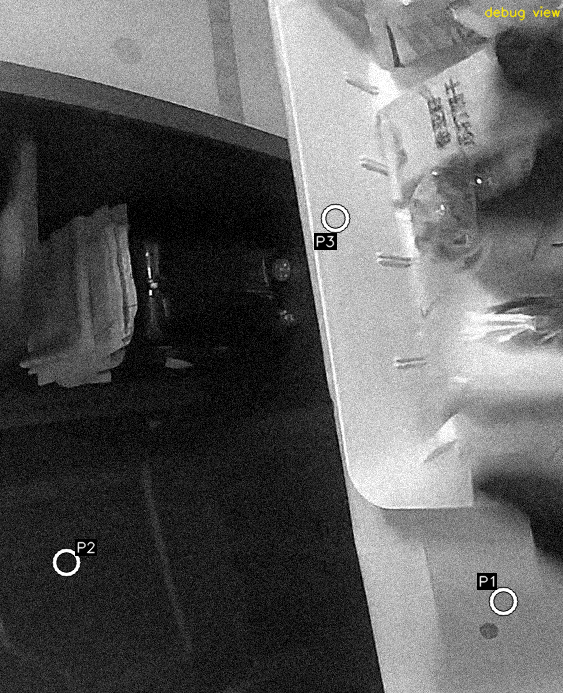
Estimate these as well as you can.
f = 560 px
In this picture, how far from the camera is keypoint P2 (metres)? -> 1.142
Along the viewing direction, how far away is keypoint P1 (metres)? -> 0.294
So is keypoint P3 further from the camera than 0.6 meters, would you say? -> No.
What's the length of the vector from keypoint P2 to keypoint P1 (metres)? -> 1.109
